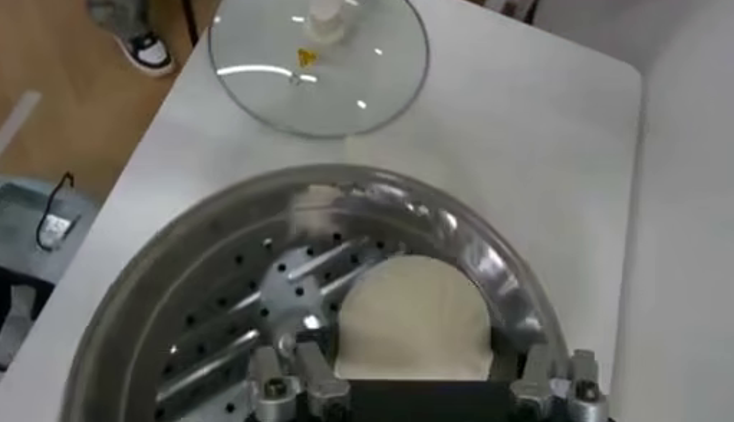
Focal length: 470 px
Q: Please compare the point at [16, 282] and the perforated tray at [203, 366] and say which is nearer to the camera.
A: perforated tray at [203, 366]
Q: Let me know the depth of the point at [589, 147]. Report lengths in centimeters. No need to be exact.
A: 61
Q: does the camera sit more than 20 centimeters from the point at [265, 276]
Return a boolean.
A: true
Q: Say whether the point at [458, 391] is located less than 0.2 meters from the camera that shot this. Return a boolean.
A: true
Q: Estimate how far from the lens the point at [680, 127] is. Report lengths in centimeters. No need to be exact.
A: 54
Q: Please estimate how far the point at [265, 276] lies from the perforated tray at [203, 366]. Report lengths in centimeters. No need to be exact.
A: 8
